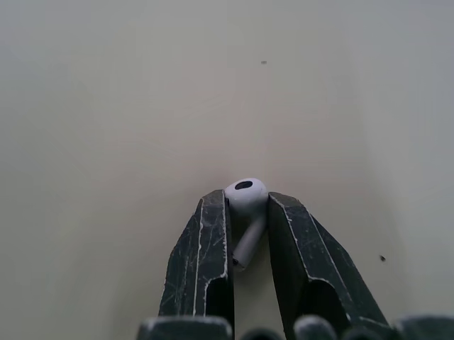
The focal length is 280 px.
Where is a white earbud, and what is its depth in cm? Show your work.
Pixel: (246, 195)
Edges: (244, 179), (254, 252)
Apparent size = √((254 - 244)² + (252 - 179)²) = 74 px
True size ≈ 2.5 cm
Depth = focal length × true size / apparent size = 280 × 2.5 / 74 = 9.5 cm
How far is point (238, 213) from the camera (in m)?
0.092
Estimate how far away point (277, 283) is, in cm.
7.8
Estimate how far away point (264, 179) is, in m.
0.098
